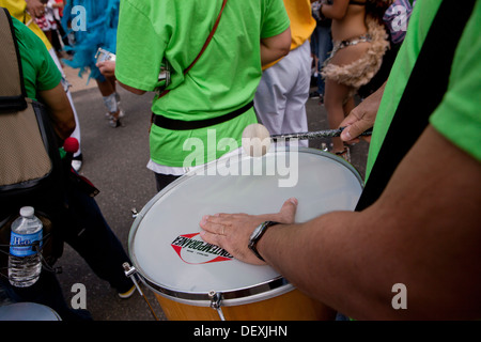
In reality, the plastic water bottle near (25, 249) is 7 cm wide.
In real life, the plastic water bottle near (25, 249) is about 20 cm long.
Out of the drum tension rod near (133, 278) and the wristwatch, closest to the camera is the wristwatch.
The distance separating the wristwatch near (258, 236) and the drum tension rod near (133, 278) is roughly 32 cm.
